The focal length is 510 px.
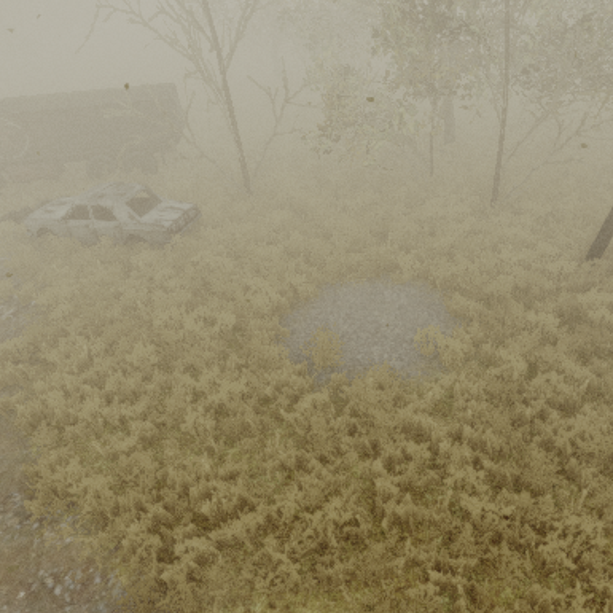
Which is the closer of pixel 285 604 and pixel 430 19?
pixel 285 604

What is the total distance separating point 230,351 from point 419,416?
3876 millimetres

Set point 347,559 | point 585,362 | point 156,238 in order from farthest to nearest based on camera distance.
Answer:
1. point 156,238
2. point 585,362
3. point 347,559

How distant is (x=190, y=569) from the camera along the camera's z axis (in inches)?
238

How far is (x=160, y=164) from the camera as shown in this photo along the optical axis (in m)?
18.1

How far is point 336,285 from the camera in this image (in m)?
11.3

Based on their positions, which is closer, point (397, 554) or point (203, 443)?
point (397, 554)

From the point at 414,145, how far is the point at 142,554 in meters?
12.0

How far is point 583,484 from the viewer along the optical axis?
6229 millimetres

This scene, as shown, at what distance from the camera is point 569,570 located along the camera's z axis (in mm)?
5457

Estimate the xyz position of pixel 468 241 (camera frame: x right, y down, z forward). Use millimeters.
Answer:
(3680, -1449, 11159)

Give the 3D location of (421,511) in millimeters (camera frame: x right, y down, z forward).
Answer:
(1444, 2560, 6132)

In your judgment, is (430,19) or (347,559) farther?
(430,19)

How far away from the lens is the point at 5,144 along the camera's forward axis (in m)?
17.2

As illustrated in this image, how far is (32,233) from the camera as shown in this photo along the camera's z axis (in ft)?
47.2

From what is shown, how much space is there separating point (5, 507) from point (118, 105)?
13.2 metres

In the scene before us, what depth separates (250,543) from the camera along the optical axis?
6.21 meters

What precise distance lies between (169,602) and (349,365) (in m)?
4.51

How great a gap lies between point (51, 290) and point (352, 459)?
24.4 ft

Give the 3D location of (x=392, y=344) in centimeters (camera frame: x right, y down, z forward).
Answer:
(163, 72, 929)

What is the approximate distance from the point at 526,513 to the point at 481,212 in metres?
9.58

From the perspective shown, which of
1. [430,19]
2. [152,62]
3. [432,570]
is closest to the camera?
[432,570]
